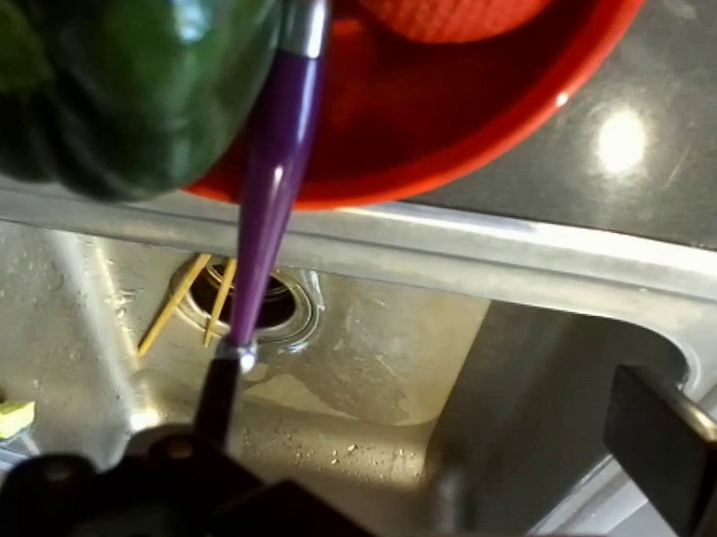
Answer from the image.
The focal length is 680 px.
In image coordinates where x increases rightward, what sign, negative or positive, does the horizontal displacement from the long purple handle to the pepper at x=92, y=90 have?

negative

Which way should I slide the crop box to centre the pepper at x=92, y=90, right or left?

left

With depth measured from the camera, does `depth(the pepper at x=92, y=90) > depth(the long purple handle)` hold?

no

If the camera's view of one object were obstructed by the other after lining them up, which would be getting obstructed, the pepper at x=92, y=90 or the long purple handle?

the long purple handle

